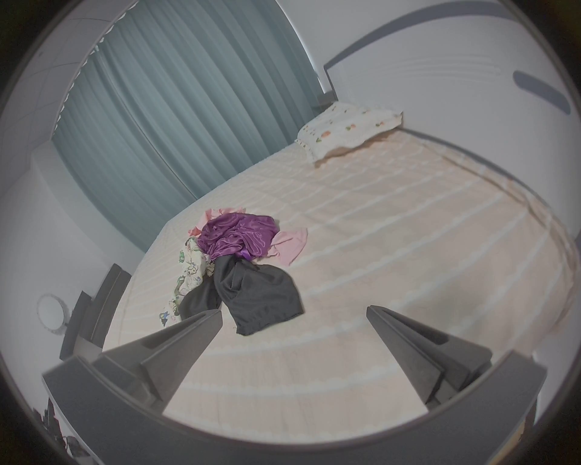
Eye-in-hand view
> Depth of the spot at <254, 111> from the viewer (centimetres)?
118.5
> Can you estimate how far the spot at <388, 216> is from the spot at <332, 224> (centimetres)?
12.9
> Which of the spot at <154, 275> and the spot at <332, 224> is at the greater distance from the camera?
spot at <154, 275>
